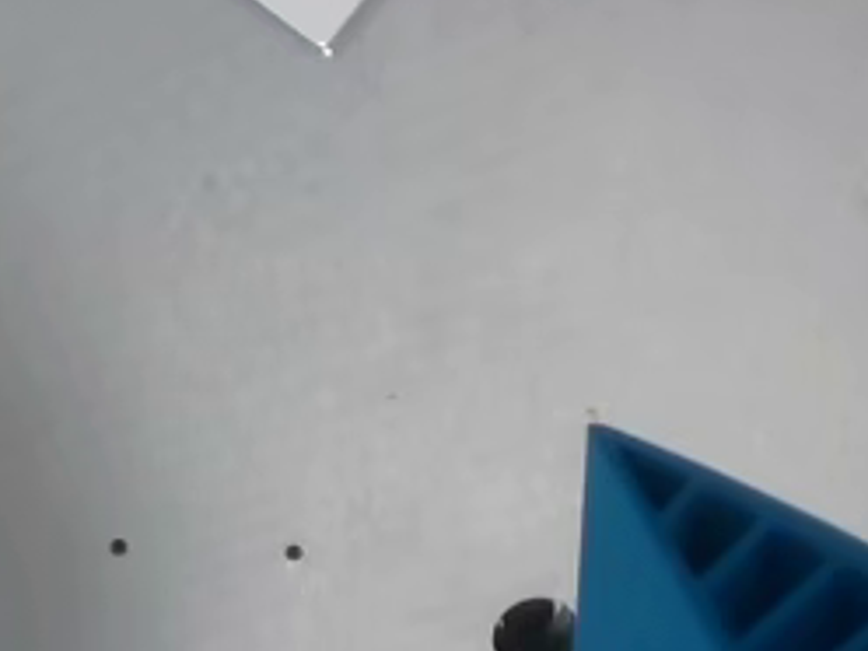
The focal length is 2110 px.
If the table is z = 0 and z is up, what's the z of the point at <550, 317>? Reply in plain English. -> Measured up from the table, the point at <550, 317> is at 0 millimeters.
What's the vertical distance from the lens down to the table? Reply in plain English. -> The camera is 385 millimeters above the table.
